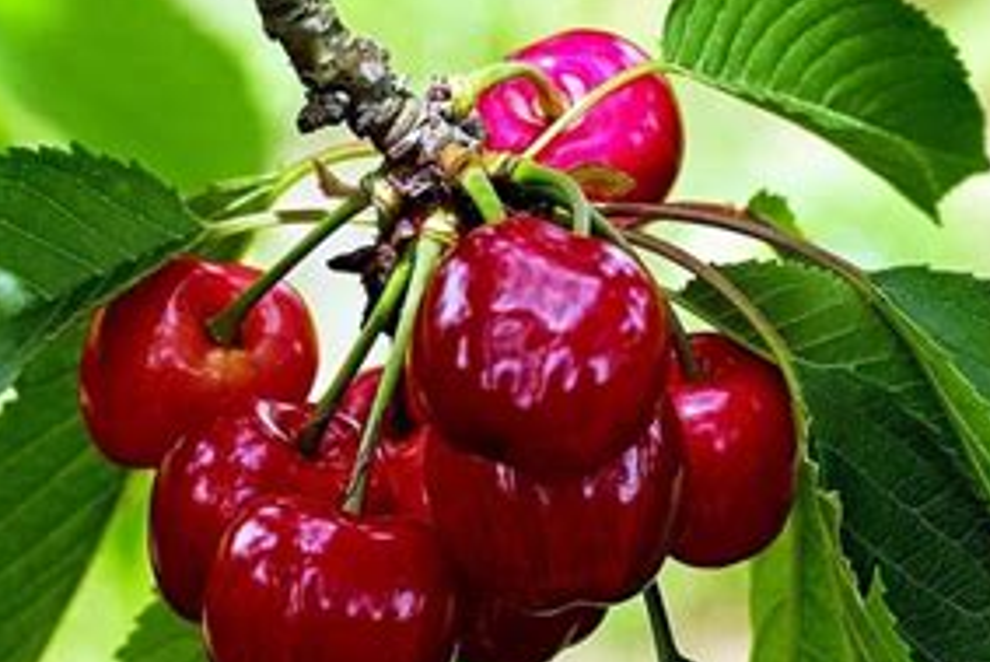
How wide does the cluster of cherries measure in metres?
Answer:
0.060
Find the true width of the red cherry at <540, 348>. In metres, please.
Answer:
0.024
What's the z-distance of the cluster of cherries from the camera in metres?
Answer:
0.428
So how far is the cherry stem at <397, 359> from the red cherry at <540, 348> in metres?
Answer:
0.034
